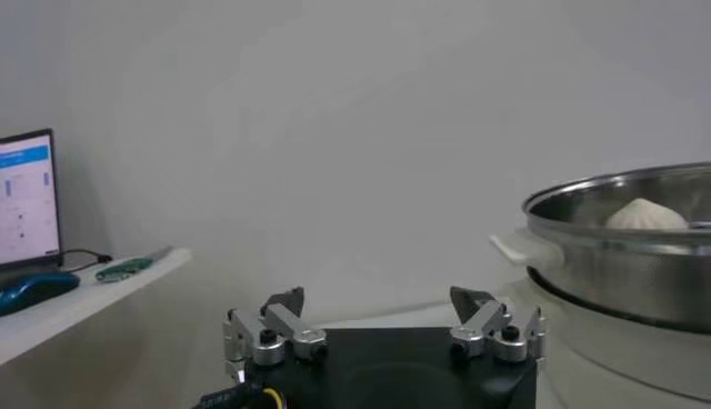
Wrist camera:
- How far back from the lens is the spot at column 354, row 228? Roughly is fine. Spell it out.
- sixty-nine centimetres
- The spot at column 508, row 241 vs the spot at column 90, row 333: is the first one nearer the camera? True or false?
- true
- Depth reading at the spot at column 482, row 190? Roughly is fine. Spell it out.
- sixty-five centimetres
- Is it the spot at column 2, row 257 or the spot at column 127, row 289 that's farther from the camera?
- the spot at column 2, row 257
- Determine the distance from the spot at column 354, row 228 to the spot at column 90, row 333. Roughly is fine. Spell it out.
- sixty-two centimetres
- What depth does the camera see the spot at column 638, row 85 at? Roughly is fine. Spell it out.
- sixty centimetres
